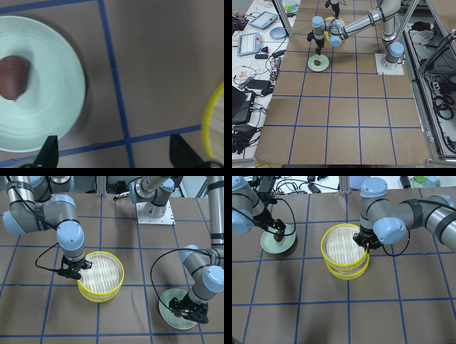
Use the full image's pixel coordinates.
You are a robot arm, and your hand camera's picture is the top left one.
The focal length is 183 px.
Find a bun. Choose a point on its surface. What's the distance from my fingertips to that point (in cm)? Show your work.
Where the fingertips would meet: pixel (112, 139), depth ≈ 16.0 cm
Bun: pixel (11, 78), depth ≈ 25.3 cm
Ahead = object depth − fingertip depth = 25.3 − 16.0 = 9.3 cm
Right of the fingertips ≈ -13.2 cm
Down from the fingertips ≈ -5.2 cm
Straight-line distance = √(ahead² + right² + down²) = √(9.3² + (-13.2)² + (-5.2)²) = 17.0 cm
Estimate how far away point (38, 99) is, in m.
0.283
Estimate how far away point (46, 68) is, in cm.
27.7
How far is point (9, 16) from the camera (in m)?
0.252
